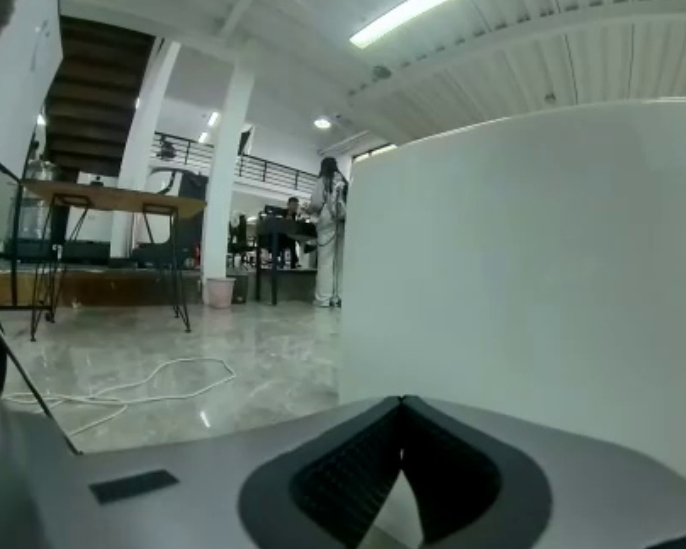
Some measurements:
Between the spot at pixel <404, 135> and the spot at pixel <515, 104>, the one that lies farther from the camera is the spot at pixel <404, 135>.
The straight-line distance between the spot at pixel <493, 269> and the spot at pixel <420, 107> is 14.1 ft.
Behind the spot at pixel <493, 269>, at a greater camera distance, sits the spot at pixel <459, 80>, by 8.0 ft.
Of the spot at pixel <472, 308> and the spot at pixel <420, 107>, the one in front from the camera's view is the spot at pixel <472, 308>.
